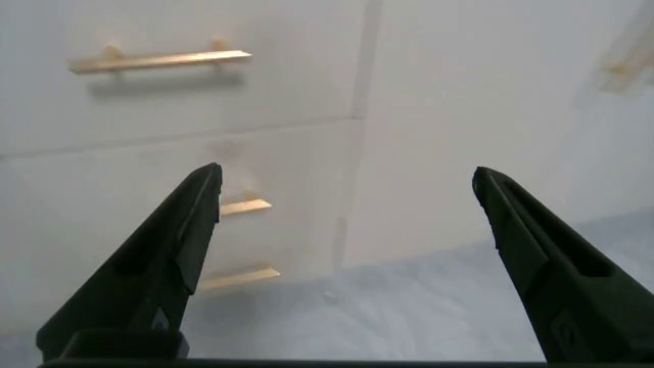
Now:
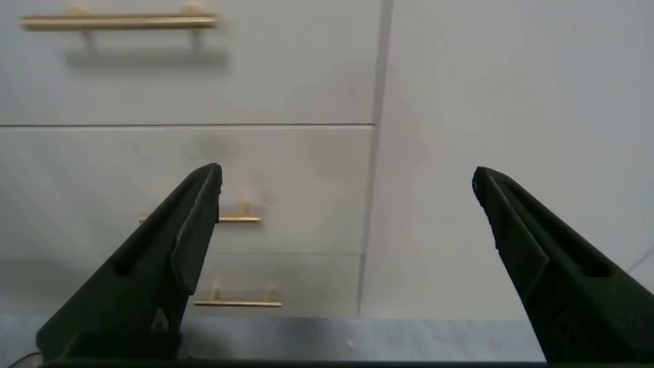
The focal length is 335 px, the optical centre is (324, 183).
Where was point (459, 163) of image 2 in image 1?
[410, 138]
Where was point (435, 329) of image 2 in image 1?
[395, 268]
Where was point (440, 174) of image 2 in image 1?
[398, 147]
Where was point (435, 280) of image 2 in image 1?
[394, 229]
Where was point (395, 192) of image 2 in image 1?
[367, 165]
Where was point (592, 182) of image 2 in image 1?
[492, 139]
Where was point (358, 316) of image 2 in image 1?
[336, 271]
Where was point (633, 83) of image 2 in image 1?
[509, 75]
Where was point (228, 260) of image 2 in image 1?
[233, 243]
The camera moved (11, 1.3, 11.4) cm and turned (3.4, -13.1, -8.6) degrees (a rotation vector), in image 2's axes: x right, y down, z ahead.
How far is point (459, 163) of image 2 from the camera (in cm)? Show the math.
Same point in image 1: (410, 138)
Lens distortion: small
With the camera's turn undone = (410, 138) rotated by (-3.4, 13.1, 8.6) degrees = (502, 175)
Disparity in x = 502 - 459 = 43 px
Pixels from centre = 502 - 324 = 178 px
Depth = (focal length · move right - pixels from centre · move ahead) / disparity = (335 · 11 - 178 · 11.4) / 43 = (3685 - 2029.2) / 43 = 1655.8 / 43 = 38.5 cm
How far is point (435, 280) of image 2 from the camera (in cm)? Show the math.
Same point in image 1: (394, 229)
Lens distortion: small
With the camera's turn undone = (394, 229) rotated by (-3.4, 13.1, 8.6) degrees = (470, 271)
Disparity in x = 470 - 435 = 35 px
Pixels from centre = 470 - 324 = 146 px
Depth = (focal length · move right - pixels from centre · move ahead) / disparity = (335 · 11 - 146 · 11.4) / 35 = (3685 - 1664.4) / 35 = 2020.6 / 35 = 57.7 cm
